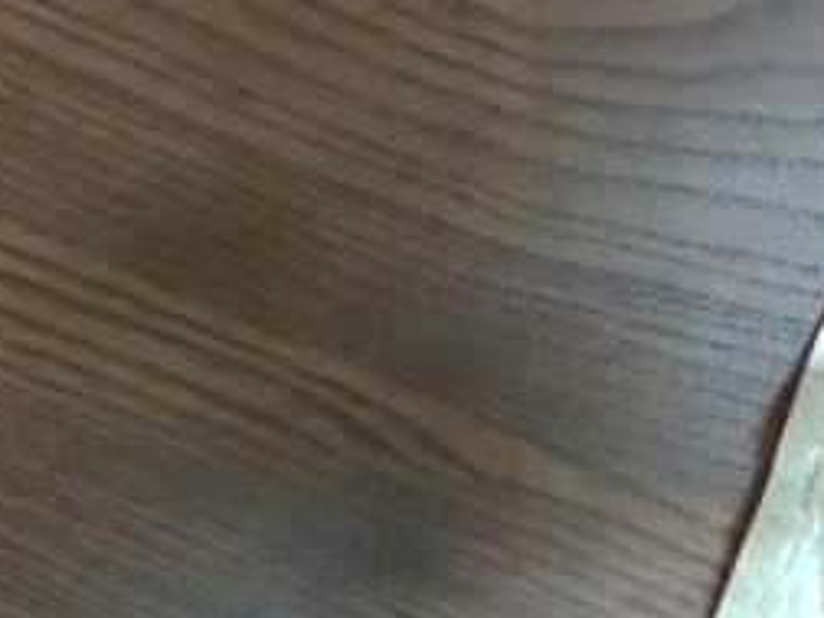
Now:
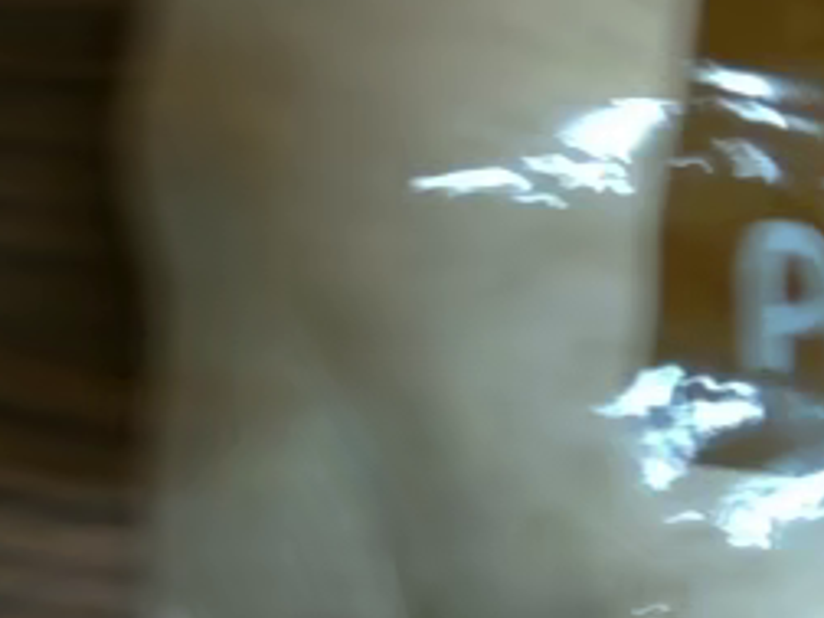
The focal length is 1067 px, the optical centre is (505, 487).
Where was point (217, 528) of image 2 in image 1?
[756, 576]
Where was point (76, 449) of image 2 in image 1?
[703, 533]
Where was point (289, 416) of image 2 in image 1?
[799, 541]
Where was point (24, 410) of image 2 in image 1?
[690, 514]
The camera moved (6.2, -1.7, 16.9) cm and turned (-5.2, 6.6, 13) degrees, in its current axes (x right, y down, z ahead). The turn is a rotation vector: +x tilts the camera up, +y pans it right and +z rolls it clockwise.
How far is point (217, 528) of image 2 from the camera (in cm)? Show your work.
Same point in image 1: (756, 576)
Lens distortion: small
Corrected for the turn = (756, 576) rotated by (5.2, -6.6, -13) degrees = (632, 435)
Shift in x = 632 - 217 = 415 px
Pixels from centre = 632 - 505 = 127 px
Depth = (focal length · move right - pixels from centre · move ahead) / shift = (1067 · 6.2 - 127 · 16.9) / 415 = (6615.4 - 2146.3) / 415 = 4469.1 / 415 = 10.8 cm
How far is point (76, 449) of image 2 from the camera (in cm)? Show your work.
Same point in image 1: (703, 533)
Lens distortion: small
Corrected for the turn = (703, 533) rotated by (5.2, -6.6, -13) degrees = (573, 405)
Shift in x = 573 - 76 = 497 px
Pixels from centre = 573 - 505 = 68 px
Depth = (focal length · move right - pixels from centre · move ahead) / shift = (1067 · 6.2 - 68 · 16.9) / 497 = (6615.4 - 1149.2) / 497 = 5466.2 / 497 = 11.0 cm
